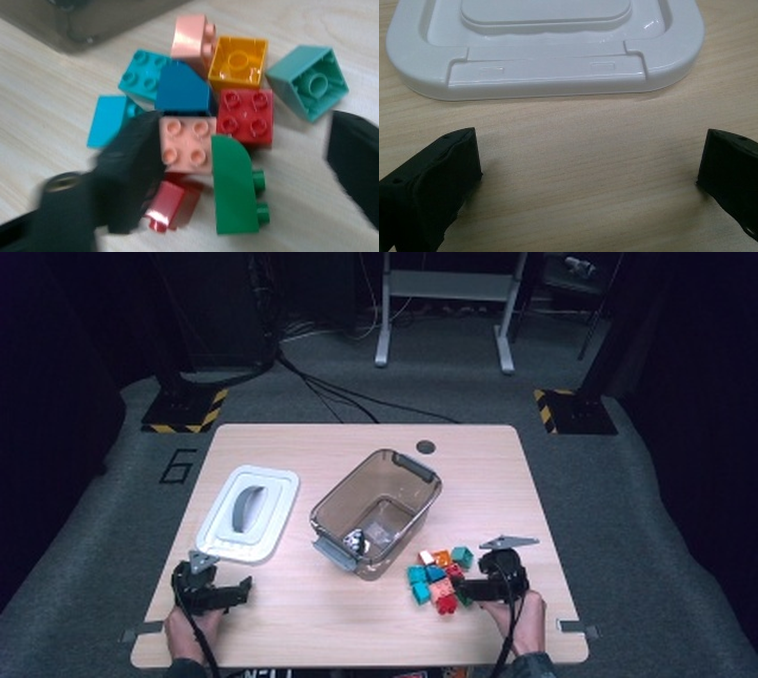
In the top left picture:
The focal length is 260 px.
Input: Let's figure out how wide the green brick at 237,185 is. Report lengths in metres.
Output: ~0.024 m
Input: Give the true size of the green brick at 237,185 along its longest axis. Report lengths in metres.
Output: ~0.042 m
Input: What depth would a depth sensor at the camera report for the green brick at 237,185 (metres)?
Output: ~0.123 m
